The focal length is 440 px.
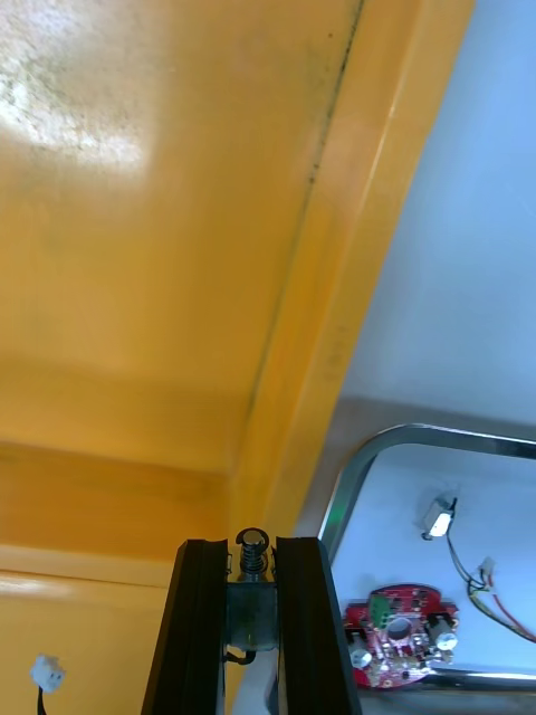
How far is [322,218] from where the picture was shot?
0.192 metres

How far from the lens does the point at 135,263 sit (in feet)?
0.711

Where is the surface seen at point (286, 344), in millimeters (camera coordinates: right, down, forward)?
(14, -1, 213)

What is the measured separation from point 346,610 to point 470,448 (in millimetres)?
158

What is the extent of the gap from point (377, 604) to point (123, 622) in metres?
0.173

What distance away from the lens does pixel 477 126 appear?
0.689 feet

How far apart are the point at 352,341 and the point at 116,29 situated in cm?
16.3

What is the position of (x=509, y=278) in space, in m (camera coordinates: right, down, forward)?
(0.138, -0.037, 0.239)

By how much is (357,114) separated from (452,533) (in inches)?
10.58

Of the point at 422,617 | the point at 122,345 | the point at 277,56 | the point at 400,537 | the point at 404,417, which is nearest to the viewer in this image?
the point at 277,56

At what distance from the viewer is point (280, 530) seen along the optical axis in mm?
199

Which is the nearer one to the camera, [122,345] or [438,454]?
[122,345]

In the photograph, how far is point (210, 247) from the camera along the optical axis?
8.56 inches

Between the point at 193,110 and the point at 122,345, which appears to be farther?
the point at 122,345

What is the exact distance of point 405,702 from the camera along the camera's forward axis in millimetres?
337

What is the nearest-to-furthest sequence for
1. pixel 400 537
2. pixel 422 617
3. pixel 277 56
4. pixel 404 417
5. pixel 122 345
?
pixel 277 56
pixel 122 345
pixel 404 417
pixel 400 537
pixel 422 617

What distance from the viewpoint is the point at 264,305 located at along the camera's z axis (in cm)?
23.0

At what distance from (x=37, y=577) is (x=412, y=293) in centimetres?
23.2

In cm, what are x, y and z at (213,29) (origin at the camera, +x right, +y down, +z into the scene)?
(-1.9, -13.6, 18.6)

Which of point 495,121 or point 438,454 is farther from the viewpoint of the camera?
point 438,454

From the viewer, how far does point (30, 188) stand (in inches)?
7.89

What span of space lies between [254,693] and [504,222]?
1.241ft

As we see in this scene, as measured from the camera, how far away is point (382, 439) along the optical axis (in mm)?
231
